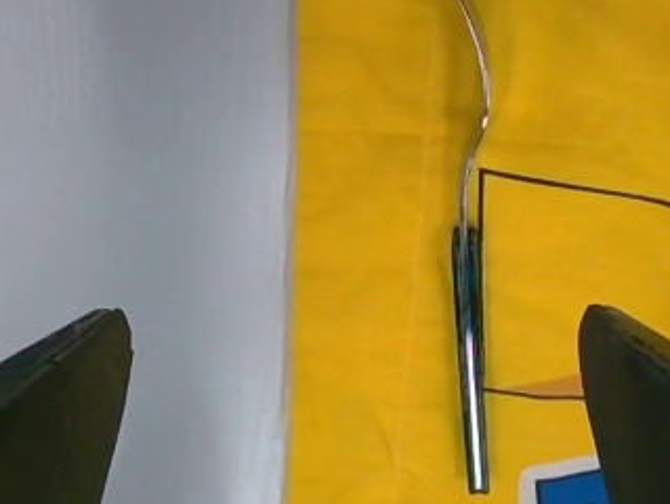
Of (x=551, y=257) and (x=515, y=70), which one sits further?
(x=551, y=257)

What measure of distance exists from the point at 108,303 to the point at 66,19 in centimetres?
10.0

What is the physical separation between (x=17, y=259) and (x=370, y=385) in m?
0.132

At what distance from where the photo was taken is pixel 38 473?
0.109 meters

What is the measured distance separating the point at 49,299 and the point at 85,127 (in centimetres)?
6.8

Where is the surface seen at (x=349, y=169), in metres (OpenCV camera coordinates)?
(0.005, -0.027, 0.263)

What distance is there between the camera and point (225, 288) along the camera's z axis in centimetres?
28.7

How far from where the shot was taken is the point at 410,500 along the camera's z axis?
333 mm

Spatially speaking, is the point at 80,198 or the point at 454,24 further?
the point at 80,198

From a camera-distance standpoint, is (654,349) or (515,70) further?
(515,70)

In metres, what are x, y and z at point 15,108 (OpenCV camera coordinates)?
(-0.100, -0.045, 0.256)

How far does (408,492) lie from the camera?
0.330 metres

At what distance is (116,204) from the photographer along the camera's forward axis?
27.2 centimetres

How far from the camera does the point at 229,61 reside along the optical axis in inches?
9.75

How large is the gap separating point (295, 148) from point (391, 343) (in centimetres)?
8.1

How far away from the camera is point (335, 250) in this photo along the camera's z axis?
0.911 ft

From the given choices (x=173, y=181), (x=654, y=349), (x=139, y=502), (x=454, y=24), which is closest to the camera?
(x=654, y=349)

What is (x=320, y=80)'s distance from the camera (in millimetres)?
249

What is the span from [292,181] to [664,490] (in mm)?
176

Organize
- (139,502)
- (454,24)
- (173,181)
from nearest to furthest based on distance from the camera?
(454,24), (173,181), (139,502)

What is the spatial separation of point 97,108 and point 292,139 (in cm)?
6.2

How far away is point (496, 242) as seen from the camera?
275 millimetres

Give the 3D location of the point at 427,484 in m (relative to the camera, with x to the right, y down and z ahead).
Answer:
(0.037, 0.092, 0.328)
